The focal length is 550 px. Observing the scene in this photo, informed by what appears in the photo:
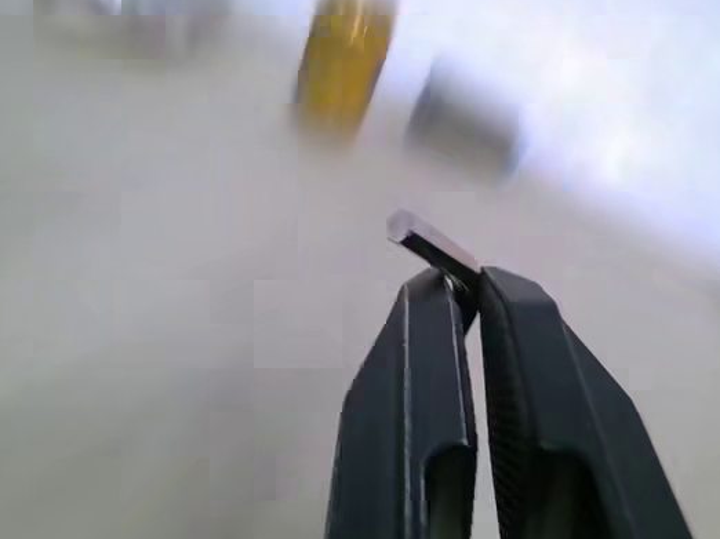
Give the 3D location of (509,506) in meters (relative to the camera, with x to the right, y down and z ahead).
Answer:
(0.019, 0.030, 0.069)

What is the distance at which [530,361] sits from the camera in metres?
0.07

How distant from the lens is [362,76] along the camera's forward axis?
0.45 metres

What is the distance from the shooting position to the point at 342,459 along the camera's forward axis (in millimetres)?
62

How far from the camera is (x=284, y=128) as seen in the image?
42.7cm

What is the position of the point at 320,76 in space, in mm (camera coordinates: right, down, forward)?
(-31, -154, 433)

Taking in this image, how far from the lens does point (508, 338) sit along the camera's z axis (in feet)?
0.24

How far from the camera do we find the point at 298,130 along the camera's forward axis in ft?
1.42

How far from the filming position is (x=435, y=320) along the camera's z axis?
0.259ft

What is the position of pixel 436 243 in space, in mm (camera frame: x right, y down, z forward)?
(13, -4, 89)

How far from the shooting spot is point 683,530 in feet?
0.19

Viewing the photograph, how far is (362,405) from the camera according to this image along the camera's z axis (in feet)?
0.22
